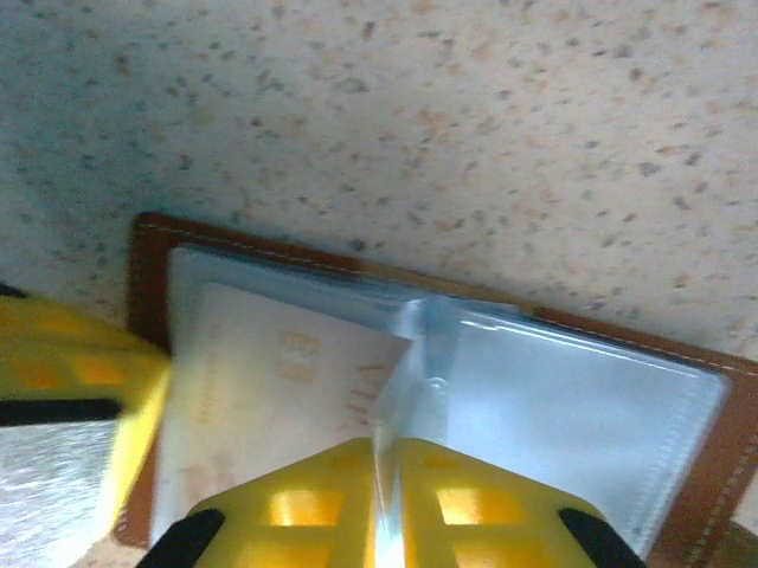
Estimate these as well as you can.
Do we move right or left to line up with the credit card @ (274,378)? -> Left.
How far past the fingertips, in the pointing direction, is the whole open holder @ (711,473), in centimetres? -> 2 centimetres.
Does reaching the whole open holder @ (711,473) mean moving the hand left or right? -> Right.
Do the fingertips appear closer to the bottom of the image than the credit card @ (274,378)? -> Yes.
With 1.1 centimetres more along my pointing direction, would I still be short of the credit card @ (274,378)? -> Yes.
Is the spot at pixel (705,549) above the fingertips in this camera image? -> No.
